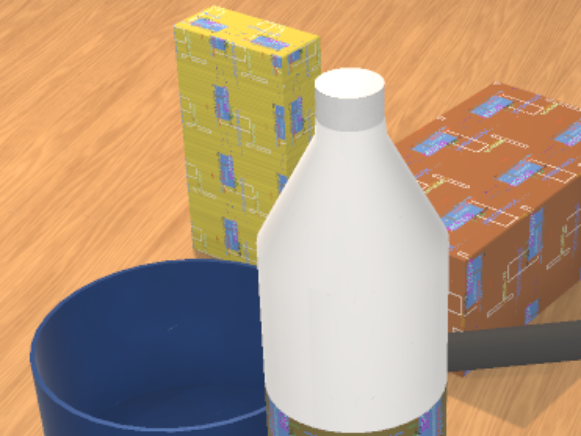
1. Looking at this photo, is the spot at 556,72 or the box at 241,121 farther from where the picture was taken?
the spot at 556,72
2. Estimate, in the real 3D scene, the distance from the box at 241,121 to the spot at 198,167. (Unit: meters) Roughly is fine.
0.07m
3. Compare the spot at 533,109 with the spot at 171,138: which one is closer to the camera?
the spot at 533,109
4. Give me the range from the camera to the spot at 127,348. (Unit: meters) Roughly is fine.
0.98m
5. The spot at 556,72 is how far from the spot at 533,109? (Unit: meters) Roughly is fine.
0.27m
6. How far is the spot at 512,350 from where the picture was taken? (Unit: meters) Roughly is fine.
0.85m
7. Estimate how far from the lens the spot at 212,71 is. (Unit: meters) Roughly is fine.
1.06m
